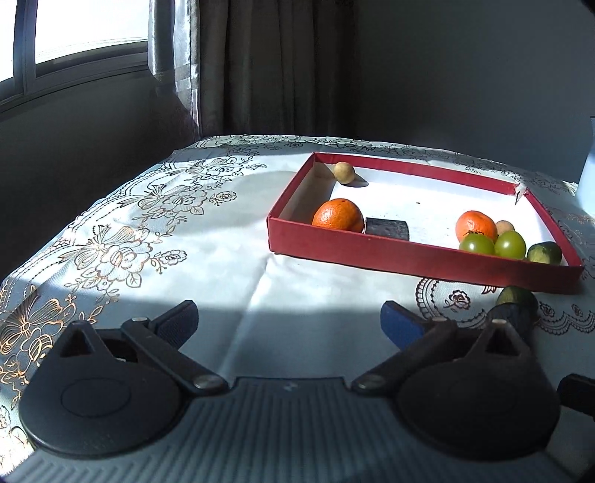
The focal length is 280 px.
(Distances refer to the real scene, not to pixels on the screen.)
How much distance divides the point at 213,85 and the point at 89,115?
13.37 inches

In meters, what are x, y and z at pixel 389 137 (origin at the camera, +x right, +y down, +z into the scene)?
(0.467, -0.461, 1.187)

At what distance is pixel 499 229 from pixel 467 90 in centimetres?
109.4

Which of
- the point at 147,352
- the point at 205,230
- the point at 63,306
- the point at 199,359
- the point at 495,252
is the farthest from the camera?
the point at 205,230

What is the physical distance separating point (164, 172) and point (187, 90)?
295 millimetres

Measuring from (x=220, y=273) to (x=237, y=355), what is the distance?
7.8 cm

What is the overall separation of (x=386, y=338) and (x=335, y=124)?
3.756 ft

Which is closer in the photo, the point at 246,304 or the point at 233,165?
the point at 246,304

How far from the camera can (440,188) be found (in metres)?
0.330

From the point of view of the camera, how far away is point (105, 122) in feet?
1.865

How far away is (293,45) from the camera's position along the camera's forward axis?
2.436ft

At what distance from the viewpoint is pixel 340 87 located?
3.609ft

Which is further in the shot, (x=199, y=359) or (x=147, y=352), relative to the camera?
(x=199, y=359)

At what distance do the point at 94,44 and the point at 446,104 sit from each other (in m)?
1.336

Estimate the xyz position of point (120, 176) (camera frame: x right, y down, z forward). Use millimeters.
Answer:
(-464, -161, 648)

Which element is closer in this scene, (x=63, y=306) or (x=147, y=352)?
(x=147, y=352)

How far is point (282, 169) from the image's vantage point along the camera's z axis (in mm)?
406

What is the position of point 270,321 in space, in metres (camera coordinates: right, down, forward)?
(-0.012, 0.057, 0.174)

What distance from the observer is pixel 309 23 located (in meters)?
0.741

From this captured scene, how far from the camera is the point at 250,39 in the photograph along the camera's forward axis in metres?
0.576

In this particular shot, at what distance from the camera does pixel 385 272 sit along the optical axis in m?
0.212

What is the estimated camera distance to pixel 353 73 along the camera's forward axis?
1113 mm

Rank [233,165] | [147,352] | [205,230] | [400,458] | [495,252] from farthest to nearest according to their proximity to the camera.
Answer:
1. [233,165]
2. [205,230]
3. [495,252]
4. [147,352]
5. [400,458]
